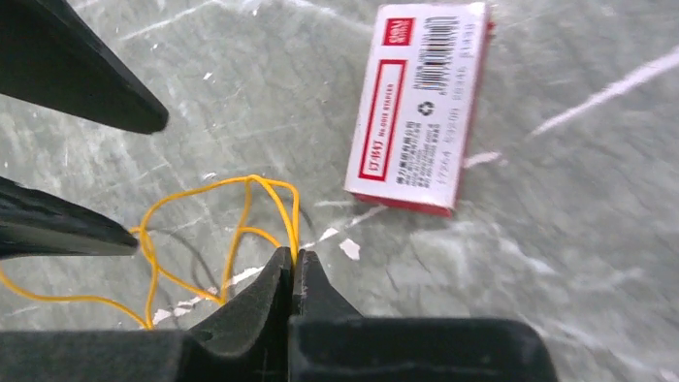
Q: how far away is the small red-and-white box at 422,79 from the camera in this shot
Round it.
A: About 6 inches
Q: How far does the small red-and-white box at 422,79 extend at its longest? Round it.
A: About 3 inches
